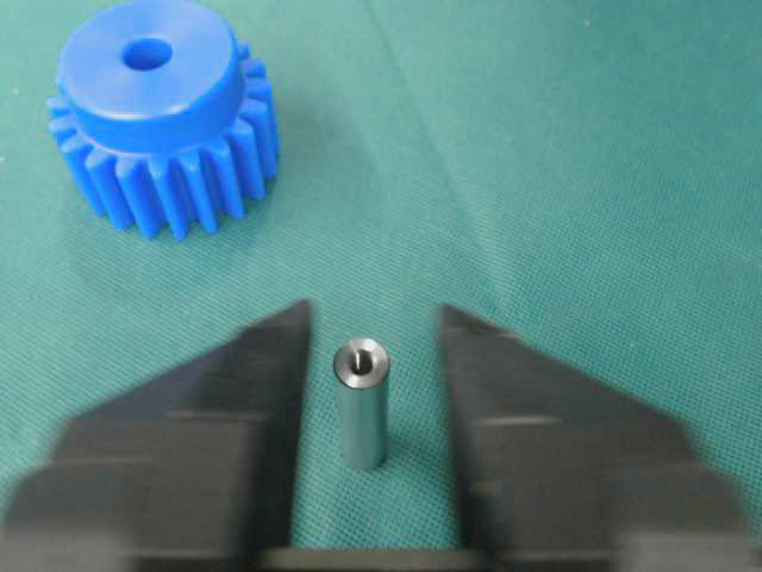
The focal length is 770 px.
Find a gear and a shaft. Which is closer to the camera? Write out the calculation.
Gear: at (161, 112), depth ≈ 20.3 cm
Shaft: at (361, 405), depth ≈ 16.5 cm
Depths: 16.5 < 20.3
Answer: shaft
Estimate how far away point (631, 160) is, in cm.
25.2
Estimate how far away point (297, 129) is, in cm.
26.0
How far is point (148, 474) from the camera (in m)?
0.082
